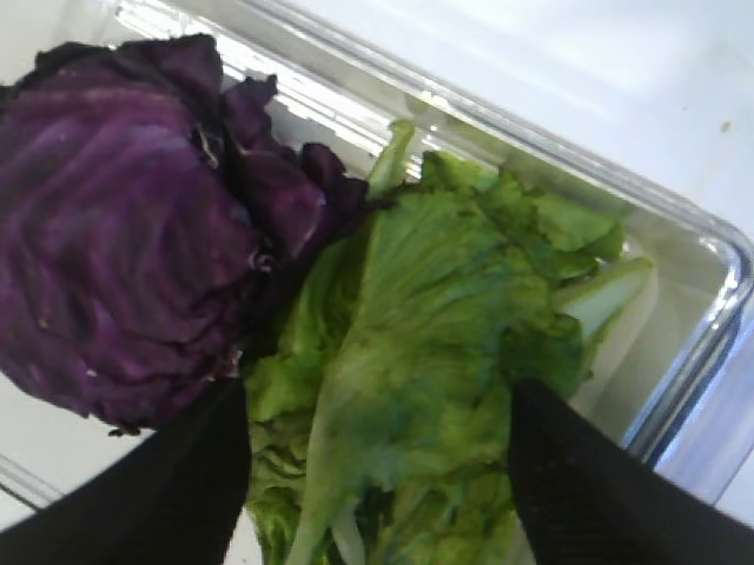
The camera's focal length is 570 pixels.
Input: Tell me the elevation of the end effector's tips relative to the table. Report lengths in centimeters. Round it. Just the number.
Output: 6
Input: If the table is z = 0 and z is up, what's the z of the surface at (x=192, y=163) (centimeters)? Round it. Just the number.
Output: 4
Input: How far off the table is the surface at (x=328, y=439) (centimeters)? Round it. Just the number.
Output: 3
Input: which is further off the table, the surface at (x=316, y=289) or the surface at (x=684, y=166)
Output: surface at (x=316, y=289)
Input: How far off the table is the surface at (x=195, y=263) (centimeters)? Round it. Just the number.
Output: 5
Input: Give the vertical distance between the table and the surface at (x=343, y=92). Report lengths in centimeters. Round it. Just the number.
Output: 0
